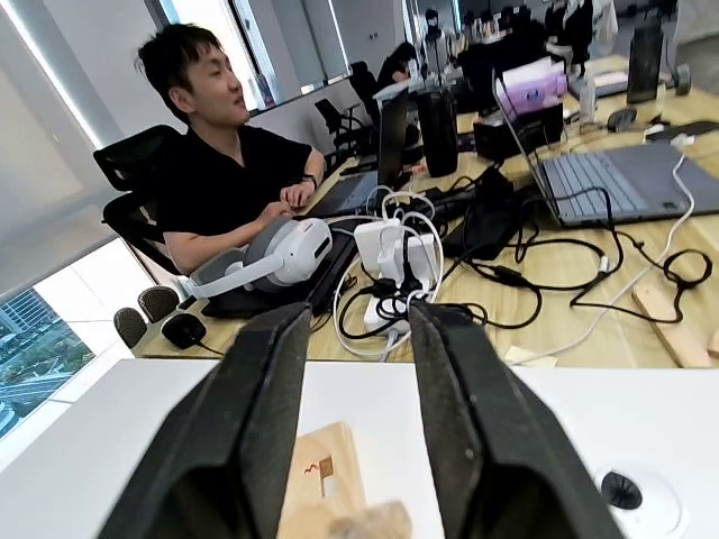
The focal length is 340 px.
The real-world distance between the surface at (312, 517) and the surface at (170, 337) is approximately 0.443 m.
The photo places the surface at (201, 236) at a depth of 0.897 m.
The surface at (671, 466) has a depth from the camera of 0.255 m.
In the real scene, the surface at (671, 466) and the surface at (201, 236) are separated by 0.954 m, point to point.
